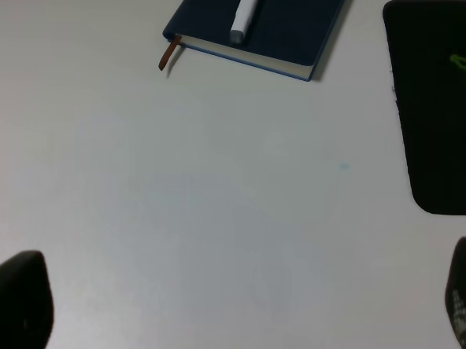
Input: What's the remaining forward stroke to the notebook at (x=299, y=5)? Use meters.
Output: 0.405 m more.
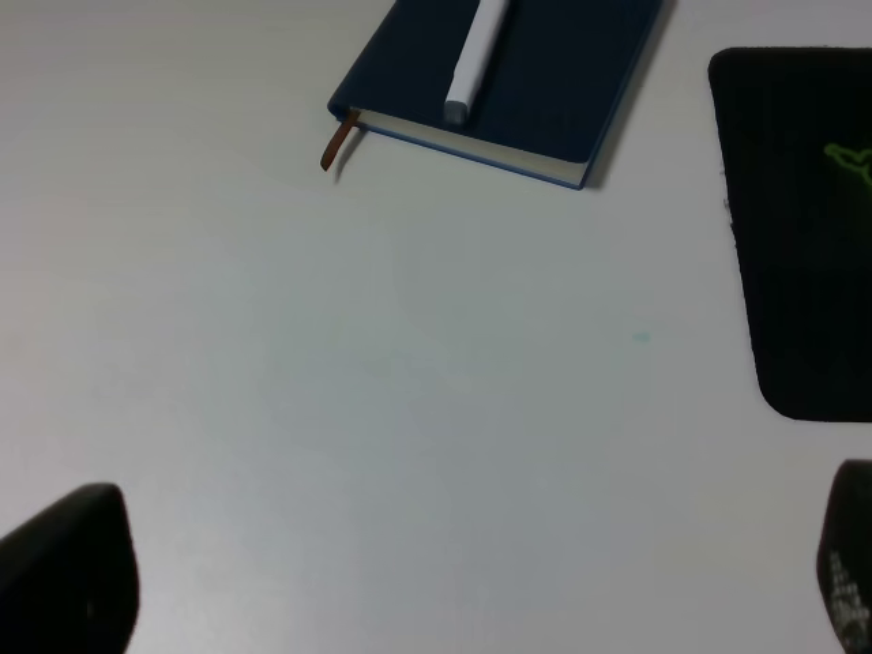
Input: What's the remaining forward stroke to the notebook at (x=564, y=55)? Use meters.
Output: 0.407 m more.
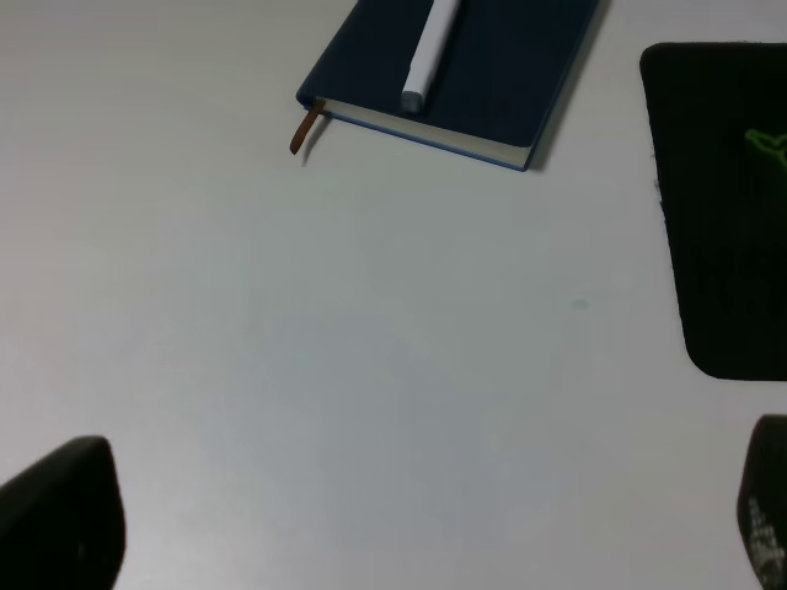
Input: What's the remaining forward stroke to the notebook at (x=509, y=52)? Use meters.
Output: 0.405 m more.
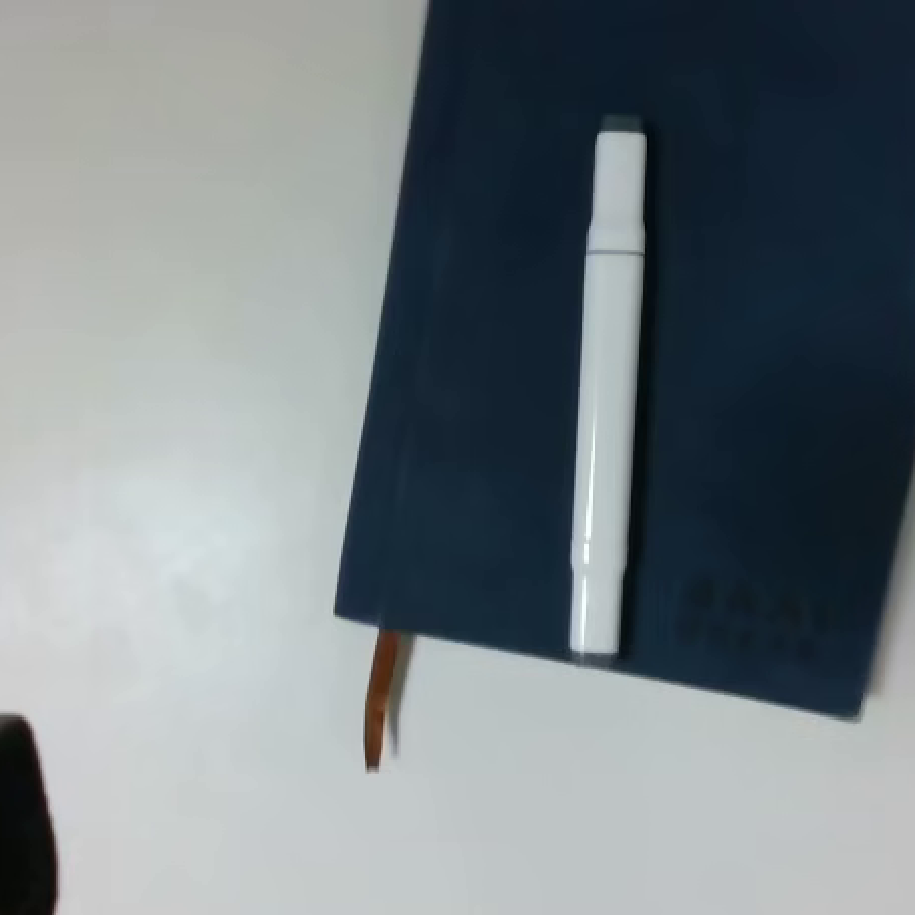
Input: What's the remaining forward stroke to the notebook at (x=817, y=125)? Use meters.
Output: 0.246 m more.
